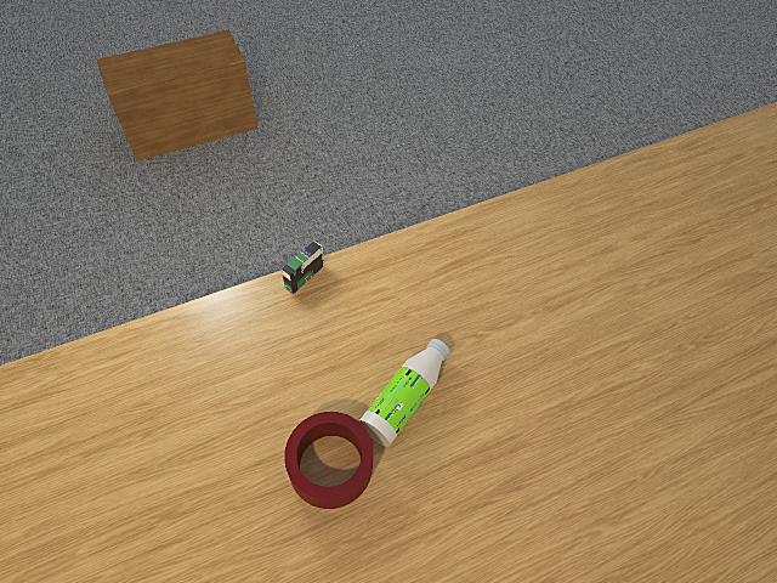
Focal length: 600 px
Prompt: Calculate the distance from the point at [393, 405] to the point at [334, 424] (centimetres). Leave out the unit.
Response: 7.6

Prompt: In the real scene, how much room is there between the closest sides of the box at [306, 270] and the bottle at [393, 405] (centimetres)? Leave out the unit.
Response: 19.9

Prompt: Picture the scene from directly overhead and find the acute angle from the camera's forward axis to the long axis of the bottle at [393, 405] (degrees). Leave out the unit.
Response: 32

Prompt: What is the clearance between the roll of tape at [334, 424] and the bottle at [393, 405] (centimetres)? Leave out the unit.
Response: 0.6

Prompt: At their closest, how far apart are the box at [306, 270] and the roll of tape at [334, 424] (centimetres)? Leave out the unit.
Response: 20.6

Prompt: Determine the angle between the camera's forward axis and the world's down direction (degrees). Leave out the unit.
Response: 33

